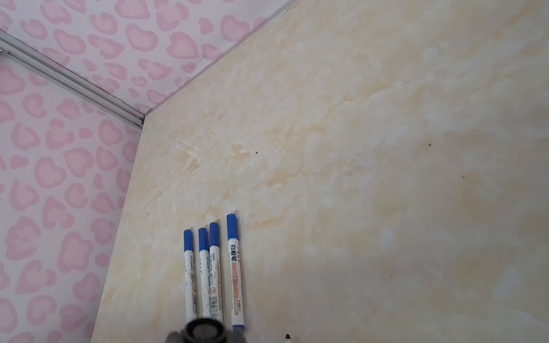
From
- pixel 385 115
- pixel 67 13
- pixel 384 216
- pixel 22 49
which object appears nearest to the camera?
pixel 384 216

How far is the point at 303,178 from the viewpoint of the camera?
39.9 cm

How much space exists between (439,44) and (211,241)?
1.094 ft

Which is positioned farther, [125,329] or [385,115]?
[125,329]

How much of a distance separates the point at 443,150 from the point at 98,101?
778mm

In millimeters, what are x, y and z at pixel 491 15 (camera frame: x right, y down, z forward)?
(185, -131, 336)

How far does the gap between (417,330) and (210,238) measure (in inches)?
10.28

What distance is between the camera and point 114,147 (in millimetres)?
810

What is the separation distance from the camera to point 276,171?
0.43 metres

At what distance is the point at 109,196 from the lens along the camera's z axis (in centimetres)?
76.9

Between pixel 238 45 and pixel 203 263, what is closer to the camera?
pixel 203 263

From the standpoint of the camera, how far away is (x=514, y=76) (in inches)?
12.02

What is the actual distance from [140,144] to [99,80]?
0.635 feet

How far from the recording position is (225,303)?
1.329 ft

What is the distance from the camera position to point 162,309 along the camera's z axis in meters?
0.48

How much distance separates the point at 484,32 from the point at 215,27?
1.475 feet

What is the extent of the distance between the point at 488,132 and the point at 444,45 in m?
0.10

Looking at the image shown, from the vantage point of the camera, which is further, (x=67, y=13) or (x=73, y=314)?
(x=73, y=314)

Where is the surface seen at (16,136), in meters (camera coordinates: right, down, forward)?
(-0.582, -0.074, 0.620)

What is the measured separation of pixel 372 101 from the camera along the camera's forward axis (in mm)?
379

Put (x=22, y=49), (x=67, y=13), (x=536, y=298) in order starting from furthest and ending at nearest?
1. (x=22, y=49)
2. (x=67, y=13)
3. (x=536, y=298)

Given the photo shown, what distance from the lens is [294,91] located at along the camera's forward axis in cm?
46.7

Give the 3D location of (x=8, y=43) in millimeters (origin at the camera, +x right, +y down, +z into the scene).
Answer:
(-605, -276, 617)
